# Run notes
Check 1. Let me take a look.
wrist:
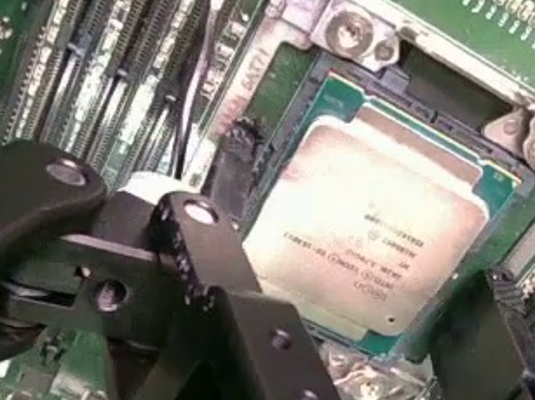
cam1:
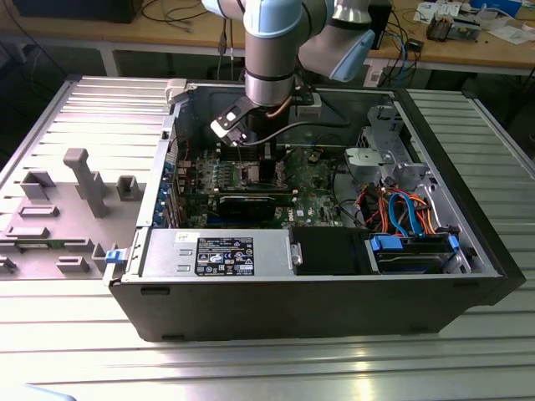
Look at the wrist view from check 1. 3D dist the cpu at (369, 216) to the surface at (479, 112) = 3.0 centimetres
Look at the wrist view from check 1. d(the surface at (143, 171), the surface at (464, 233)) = 6.9 centimetres
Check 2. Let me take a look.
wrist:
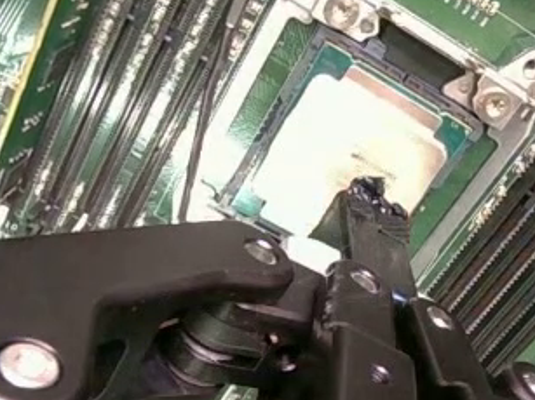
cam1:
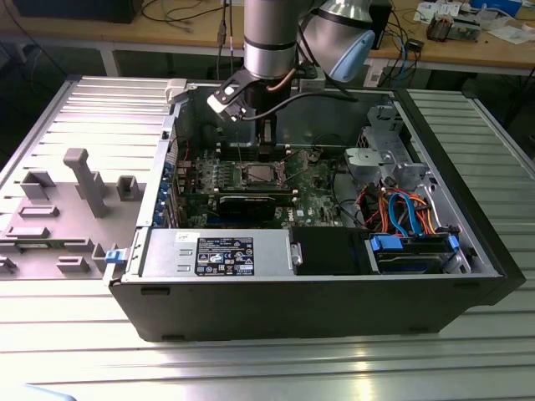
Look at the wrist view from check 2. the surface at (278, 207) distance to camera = 19.4 centimetres
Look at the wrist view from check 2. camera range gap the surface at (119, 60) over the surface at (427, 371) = 7.9 centimetres
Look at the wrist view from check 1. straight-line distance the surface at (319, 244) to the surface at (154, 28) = 5.4 centimetres
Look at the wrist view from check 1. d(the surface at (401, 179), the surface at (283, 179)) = 2.4 centimetres
